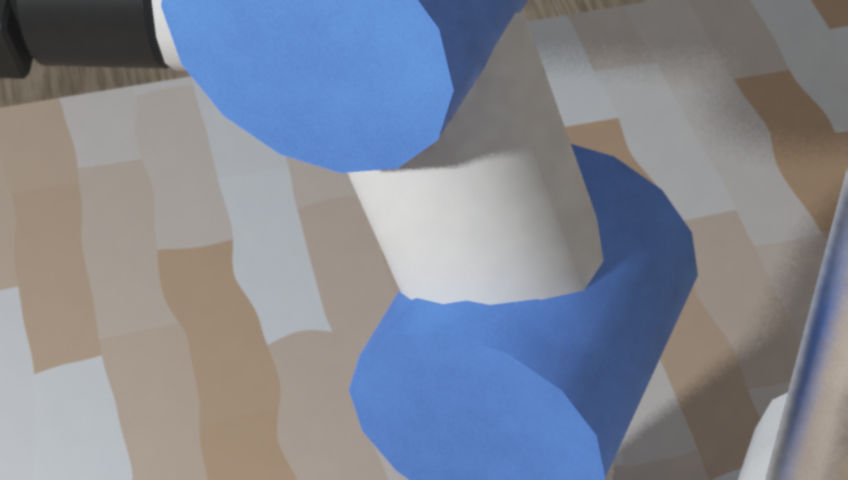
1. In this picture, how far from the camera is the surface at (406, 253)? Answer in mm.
482
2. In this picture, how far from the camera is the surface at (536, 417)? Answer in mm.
484
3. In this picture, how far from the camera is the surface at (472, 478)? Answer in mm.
515
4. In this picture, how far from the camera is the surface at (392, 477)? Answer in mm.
686
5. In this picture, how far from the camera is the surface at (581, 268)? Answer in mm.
491
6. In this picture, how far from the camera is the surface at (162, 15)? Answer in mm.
542
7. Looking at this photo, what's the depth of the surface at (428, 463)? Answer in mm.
519
